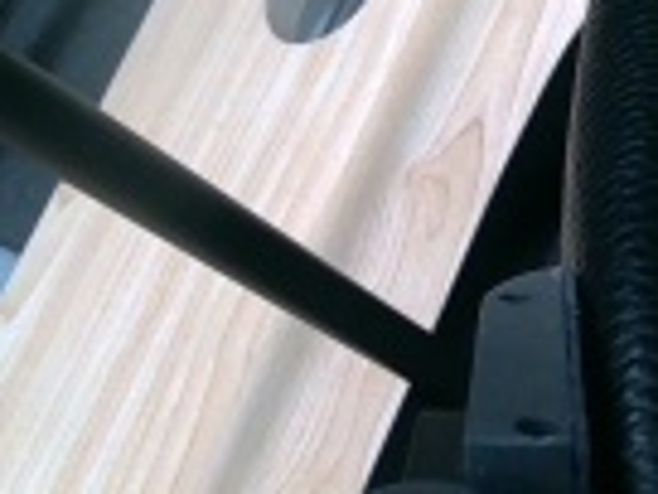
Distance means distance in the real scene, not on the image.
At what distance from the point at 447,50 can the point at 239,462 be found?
139 mm

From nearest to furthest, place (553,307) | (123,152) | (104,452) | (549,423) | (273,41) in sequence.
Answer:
(549,423), (553,307), (123,152), (104,452), (273,41)

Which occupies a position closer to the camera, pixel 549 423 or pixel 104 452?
pixel 549 423

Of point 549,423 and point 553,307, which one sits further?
point 553,307

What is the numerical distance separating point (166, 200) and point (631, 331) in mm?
93

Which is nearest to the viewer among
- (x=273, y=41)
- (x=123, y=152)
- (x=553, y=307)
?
(x=553, y=307)

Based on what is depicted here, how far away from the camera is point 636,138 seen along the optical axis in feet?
0.380

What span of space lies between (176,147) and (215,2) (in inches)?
2.44

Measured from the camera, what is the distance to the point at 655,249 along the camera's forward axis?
0.338 feet

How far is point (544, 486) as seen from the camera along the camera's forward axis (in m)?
0.075

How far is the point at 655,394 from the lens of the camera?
9.1 centimetres

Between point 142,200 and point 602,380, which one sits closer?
point 602,380

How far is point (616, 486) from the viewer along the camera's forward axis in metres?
0.088

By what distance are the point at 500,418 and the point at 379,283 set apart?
0.229 m

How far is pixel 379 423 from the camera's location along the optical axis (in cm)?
28.6

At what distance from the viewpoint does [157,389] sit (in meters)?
0.343

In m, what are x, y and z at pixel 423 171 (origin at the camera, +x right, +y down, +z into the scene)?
(0.029, -0.022, 0.315)

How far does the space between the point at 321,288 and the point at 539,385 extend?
0.116 meters

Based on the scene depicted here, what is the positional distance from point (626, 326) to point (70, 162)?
93 millimetres

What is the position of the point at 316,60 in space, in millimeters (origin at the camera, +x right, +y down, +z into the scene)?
(-2, -62, 363)

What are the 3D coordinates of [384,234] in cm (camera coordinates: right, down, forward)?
(1.7, -0.3, 31.4)

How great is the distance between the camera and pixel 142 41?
0.429m

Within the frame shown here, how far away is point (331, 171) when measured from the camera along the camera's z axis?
1.107ft
